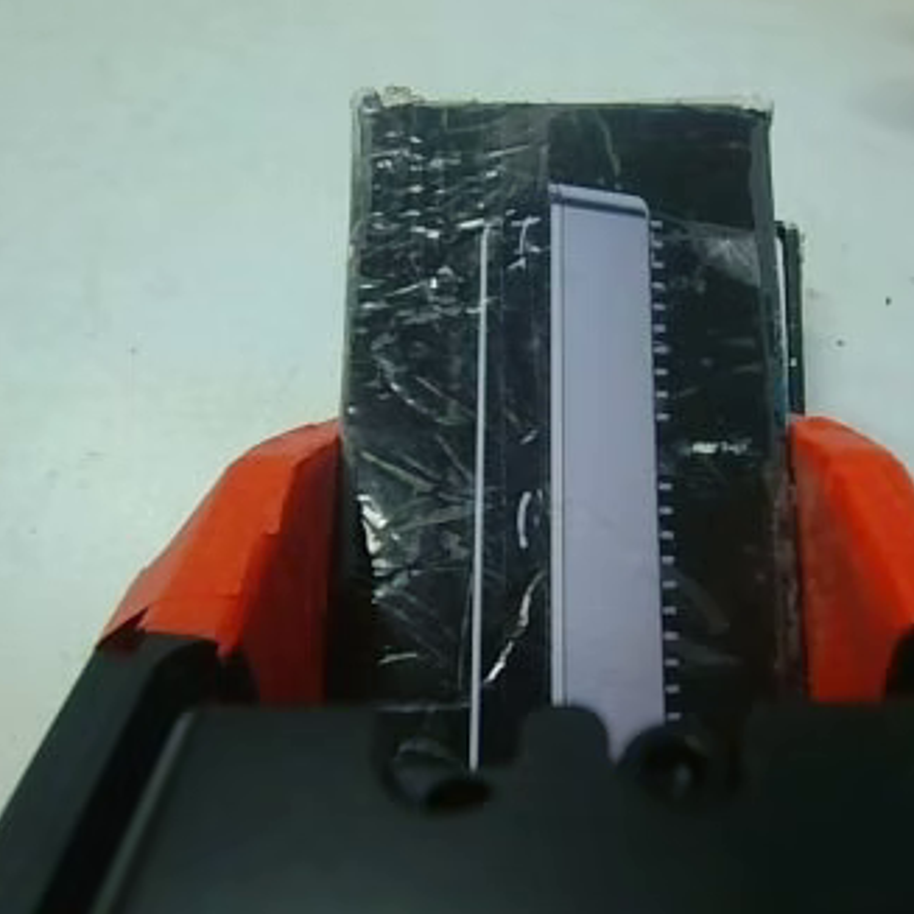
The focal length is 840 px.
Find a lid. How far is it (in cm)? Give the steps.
Pixel: (563, 350)
Endpoints: (342, 434), (784, 434)
Size in the image = 784 - 342 = 442 px
True size ≈ 5.9 cm
Distance from the camera = focal length * true size / size in the image = 840 * 5.9 / 442 = 11.2 cm
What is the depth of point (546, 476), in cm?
10.9
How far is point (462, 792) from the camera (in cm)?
5.6
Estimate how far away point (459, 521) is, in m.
0.108
